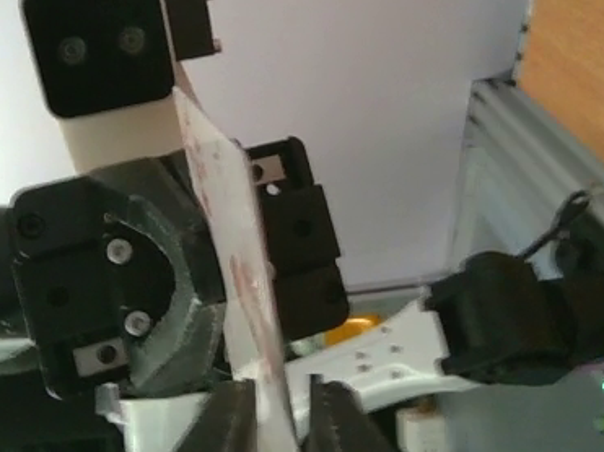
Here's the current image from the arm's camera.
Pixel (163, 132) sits 20.7 centimetres from the camera.
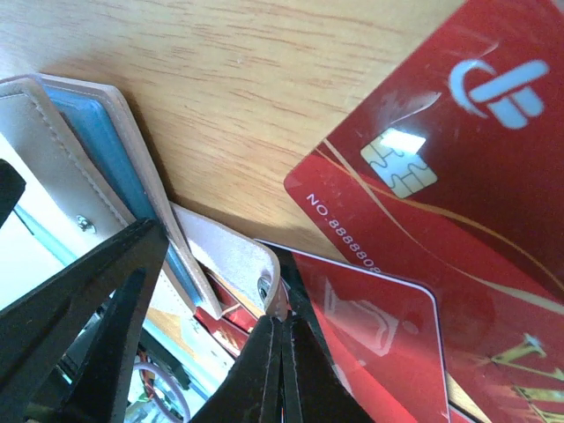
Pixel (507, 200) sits 4.7 centimetres from the camera.
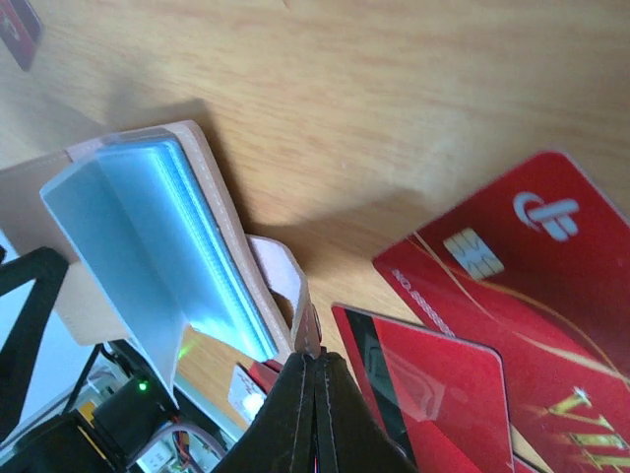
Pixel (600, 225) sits 6.2 centimetres from the camera.
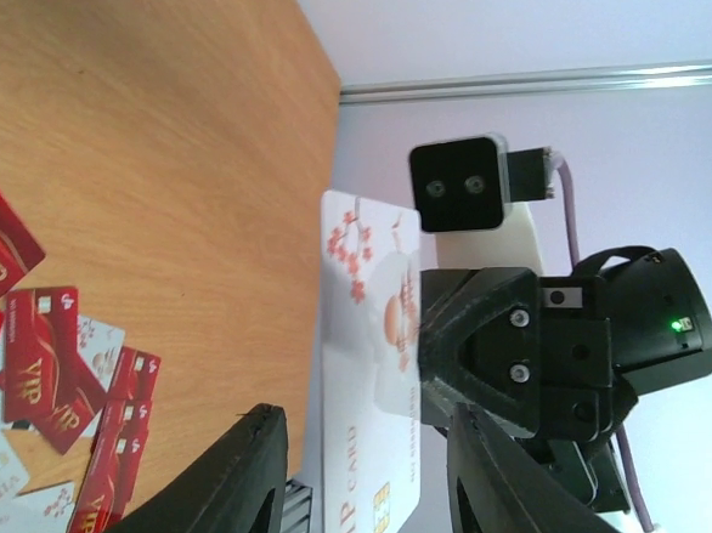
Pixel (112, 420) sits 39.2 centimetres from the camera.
